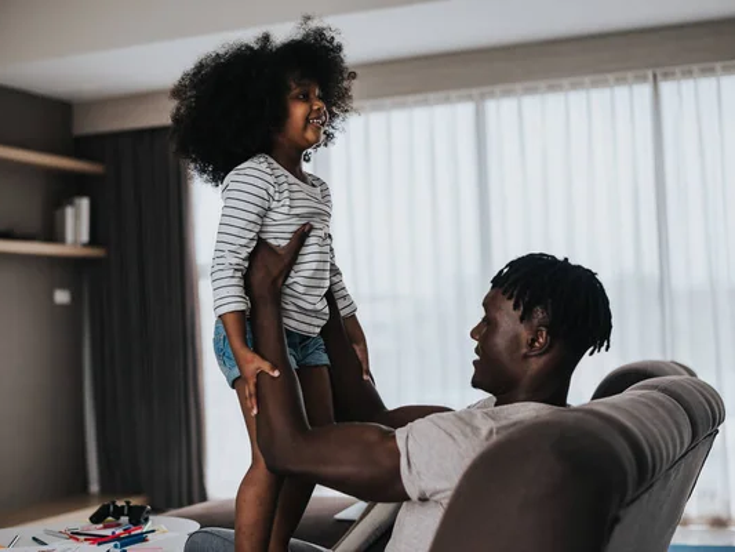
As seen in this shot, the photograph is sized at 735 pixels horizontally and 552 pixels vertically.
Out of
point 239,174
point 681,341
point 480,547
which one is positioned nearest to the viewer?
point 480,547

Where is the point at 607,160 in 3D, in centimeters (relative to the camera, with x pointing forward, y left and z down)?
(503, -122, -58)

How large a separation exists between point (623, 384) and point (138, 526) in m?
1.37

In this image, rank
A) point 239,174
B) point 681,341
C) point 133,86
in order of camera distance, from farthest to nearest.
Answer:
point 133,86, point 681,341, point 239,174

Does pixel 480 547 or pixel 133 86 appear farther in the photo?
pixel 133 86

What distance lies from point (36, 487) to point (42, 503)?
123 mm

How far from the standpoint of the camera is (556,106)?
5.13m

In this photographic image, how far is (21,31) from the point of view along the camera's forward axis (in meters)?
5.19

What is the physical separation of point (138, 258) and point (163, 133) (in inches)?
30.4

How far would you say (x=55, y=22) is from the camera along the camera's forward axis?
16.8 feet

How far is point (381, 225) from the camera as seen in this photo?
5.46 metres

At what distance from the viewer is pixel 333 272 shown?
2.26 meters

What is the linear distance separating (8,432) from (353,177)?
8.00 ft

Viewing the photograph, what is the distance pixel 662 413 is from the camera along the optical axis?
4.11 feet

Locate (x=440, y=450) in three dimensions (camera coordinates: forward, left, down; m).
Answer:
(1.22, -0.09, 0.21)

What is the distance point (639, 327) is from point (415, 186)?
139cm

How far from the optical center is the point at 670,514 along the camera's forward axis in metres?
1.43

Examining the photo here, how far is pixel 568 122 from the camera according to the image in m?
5.09

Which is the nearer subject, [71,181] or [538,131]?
[538,131]

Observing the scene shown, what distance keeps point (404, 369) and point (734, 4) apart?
95.9 inches

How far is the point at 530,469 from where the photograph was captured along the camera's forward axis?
35.3 inches

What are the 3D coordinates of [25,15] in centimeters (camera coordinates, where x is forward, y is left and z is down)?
(518, 178, -135)
